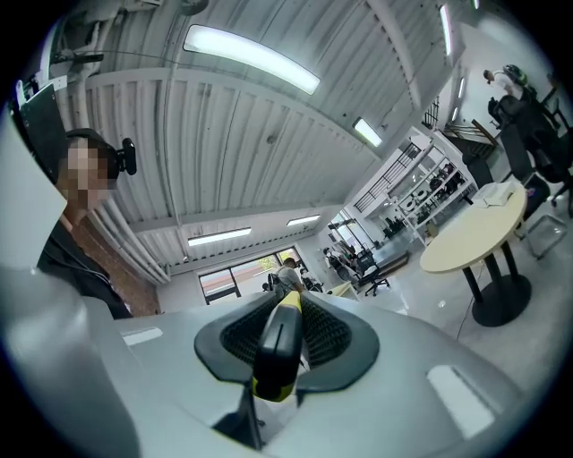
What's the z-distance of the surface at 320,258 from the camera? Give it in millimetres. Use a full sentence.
The range from the camera to the surface at 320,258 is 4802 mm.
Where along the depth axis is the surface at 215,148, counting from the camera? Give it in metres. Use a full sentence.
From the lens, the surface at 215,148 is about 1.389 m away.
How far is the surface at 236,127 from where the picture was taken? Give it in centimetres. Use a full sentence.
Looking through the camera, the surface at 236,127 is about 131.8 cm away.
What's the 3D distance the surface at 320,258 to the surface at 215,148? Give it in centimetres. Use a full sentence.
The surface at 320,258 and the surface at 215,148 sit about 451.3 cm from each other.
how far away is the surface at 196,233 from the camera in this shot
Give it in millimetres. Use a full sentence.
Seen from the camera, the surface at 196,233 lies at a depth of 2408 mm.
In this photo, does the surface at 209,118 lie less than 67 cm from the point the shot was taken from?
no
